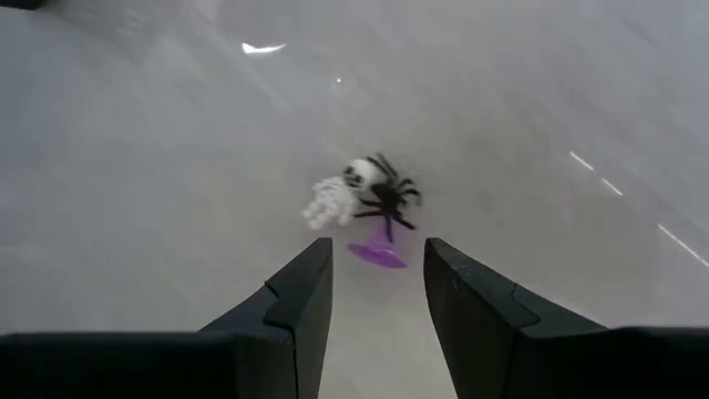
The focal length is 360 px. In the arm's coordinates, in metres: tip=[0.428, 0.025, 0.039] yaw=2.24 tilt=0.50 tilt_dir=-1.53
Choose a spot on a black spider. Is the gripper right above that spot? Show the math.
Black spider: pixel (390, 192)
Where the gripper would land: (416, 240)
Offset right in the image ≈ -0.009 m
Offset up in the image ≈ 0.019 m
Image right, in the arm's axes = (cos(yaw), sin(yaw)) = (cos(2.24), sin(2.24)) = (-0.620, 0.784)
Image up, in the arm's axes = (-sin(yaw), cos(yaw)) = (-0.784, -0.620)
Move = offset right × image right + offset up × image up = -0.009 × (-0.620, 0.784) + 0.019 × (-0.784, -0.620) = (-0.009, -0.019) m
New position = tip + move = (0.428, 0.025) + (-0.009, -0.019) = (0.419, 0.006) m
Distance to move = √((-0.009)² + (-0.019)²) = 0.021 m
Lined up (within 0.02 m)? 0.021 ≥ 0.02, so no
